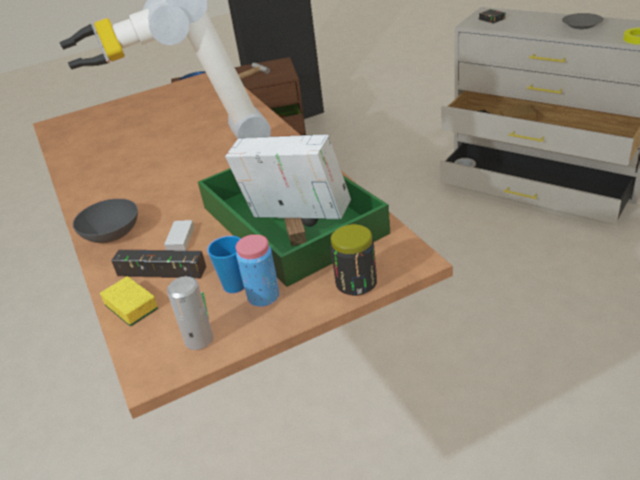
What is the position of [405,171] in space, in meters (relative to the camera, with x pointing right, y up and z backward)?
(0.422, 0.338, -3.202)

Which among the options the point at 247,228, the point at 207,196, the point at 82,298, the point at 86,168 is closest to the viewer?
the point at 247,228

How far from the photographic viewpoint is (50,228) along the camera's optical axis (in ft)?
10.369

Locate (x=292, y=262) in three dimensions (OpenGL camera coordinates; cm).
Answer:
(-5.3, -4.3, -125.3)

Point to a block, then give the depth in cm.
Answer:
[295, 231], 136.2 cm

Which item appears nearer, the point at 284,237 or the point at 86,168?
the point at 284,237

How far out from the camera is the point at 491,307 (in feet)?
7.781

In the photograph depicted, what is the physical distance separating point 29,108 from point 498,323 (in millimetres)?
3574

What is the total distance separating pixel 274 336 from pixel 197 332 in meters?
0.137

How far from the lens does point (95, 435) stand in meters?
2.111

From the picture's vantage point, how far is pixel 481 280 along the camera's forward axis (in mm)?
2496

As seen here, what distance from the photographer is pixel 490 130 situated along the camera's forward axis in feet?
9.065

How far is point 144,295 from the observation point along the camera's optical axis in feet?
4.106

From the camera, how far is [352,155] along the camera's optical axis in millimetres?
3391

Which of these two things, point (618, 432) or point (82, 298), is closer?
point (618, 432)

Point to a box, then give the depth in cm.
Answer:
[290,177], 129.2 cm

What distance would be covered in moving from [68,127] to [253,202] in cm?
93.2

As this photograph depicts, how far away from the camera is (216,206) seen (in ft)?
4.761

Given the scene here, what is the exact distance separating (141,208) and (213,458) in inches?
33.78
